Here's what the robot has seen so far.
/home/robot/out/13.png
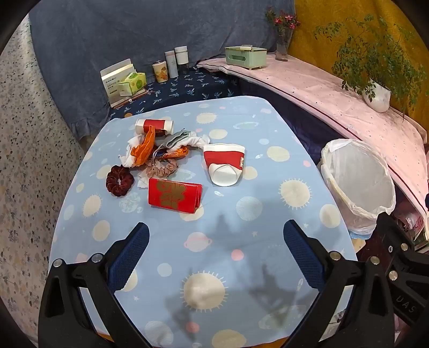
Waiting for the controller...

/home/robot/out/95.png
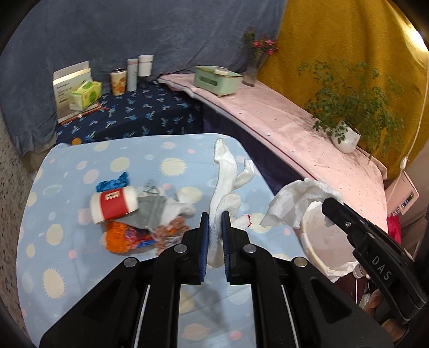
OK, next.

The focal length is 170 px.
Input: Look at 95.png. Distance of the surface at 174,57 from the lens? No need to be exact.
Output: 797mm
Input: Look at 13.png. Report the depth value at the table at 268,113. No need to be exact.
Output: 478mm
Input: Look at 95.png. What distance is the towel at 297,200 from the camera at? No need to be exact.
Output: 146mm
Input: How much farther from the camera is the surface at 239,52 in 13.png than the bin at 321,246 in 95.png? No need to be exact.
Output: 186mm
